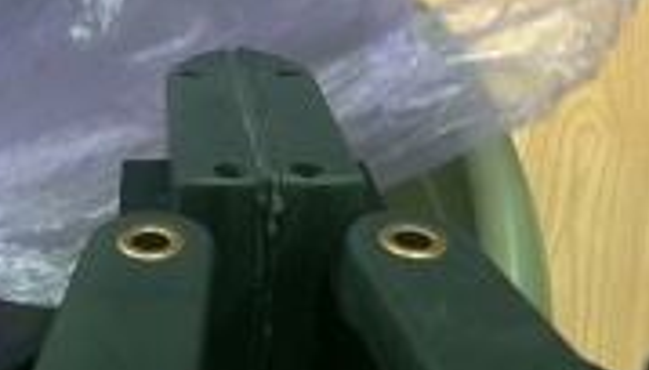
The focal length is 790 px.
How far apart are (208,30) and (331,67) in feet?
0.088

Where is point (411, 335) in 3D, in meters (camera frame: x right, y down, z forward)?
(0.007, 0.012, 0.067)

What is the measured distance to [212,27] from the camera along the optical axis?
0.156m

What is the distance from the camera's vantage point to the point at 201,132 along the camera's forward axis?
0.308 ft

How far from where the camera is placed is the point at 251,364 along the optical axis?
0.295ft

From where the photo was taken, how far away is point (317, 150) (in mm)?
93

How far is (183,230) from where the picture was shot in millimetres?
77

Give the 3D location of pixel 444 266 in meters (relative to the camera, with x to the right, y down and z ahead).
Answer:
(0.011, 0.007, 0.077)

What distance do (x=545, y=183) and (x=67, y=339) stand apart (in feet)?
1.041

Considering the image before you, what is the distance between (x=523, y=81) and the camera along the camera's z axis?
0.144 m

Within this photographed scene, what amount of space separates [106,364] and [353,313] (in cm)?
2.7

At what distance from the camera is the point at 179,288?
0.225 feet

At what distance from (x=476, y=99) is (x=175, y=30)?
0.060 m

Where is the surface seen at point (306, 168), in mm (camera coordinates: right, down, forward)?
(-2, -2, 89)

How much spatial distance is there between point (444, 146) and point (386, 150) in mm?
10

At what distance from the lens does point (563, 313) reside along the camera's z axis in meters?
0.323

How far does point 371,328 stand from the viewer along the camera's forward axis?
0.244 ft
